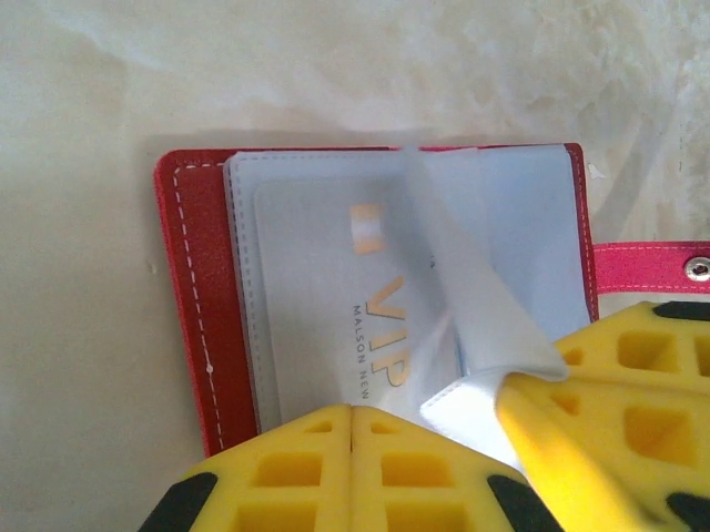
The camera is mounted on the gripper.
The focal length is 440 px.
depth of the white credit card at 334,287
Give it in centimetres. Number only.
Answer:
9.8
How far is the red card holder at 194,287 from me, looking through this camera (centimetres)? Number only.
Answer:
8.1
How far back from the lens is the spot at 515,130 (centimetres)? Number only.
Answer:
15.4
How far away does the spot at 435,478 sit from the point where this was shot (centimetres)? Number only.
Answer:
7.1
